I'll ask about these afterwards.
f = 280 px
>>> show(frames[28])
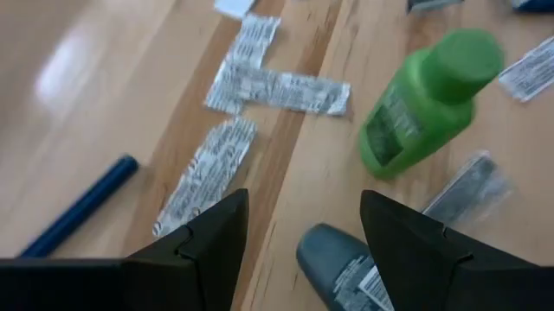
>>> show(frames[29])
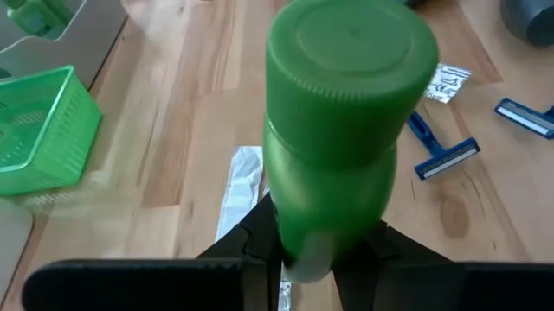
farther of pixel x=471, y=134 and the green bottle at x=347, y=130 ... pixel x=471, y=134
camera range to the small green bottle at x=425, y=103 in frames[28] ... 11.0 centimetres
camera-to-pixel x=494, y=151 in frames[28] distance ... 18.7 centimetres
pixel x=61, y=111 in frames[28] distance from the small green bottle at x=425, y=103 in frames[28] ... 23.0 centimetres
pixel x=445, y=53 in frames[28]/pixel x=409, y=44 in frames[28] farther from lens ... pixel x=409, y=44 in frames[28]
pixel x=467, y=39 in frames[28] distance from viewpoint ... 9.7 centimetres
